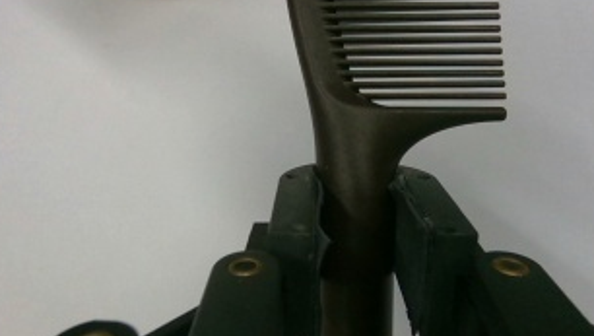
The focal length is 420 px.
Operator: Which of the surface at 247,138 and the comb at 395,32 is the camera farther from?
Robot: The surface at 247,138.
